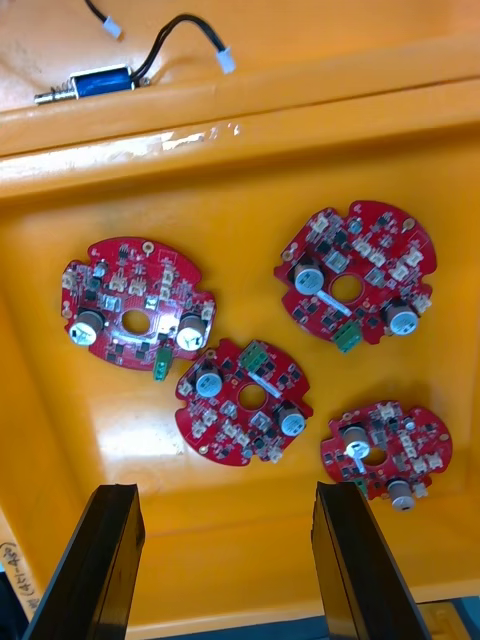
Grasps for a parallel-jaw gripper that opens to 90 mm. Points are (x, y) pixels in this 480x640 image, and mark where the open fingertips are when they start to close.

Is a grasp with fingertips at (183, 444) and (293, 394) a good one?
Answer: No

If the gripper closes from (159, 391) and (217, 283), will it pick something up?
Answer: Yes

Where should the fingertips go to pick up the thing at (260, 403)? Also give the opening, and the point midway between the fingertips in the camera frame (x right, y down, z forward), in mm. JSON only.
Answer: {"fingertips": [[150, 383], [267, 326]], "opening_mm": 86, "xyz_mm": [-15, 29, 252]}

